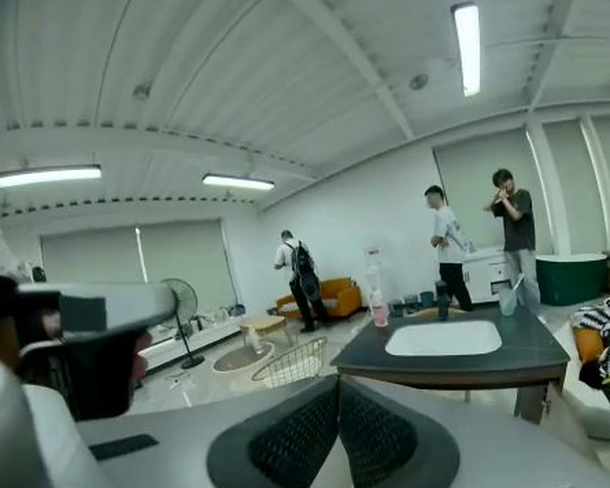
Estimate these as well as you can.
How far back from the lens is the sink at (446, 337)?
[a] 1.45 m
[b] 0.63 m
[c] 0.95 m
b
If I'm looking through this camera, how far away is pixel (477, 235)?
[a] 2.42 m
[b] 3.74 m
a
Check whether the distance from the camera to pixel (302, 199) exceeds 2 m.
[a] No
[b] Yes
b
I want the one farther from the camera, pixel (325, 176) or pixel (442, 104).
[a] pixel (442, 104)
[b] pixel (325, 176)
b
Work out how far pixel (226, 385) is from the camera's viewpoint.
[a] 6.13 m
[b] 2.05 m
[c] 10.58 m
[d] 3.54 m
b
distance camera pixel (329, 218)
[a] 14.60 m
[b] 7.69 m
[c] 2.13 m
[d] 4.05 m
d
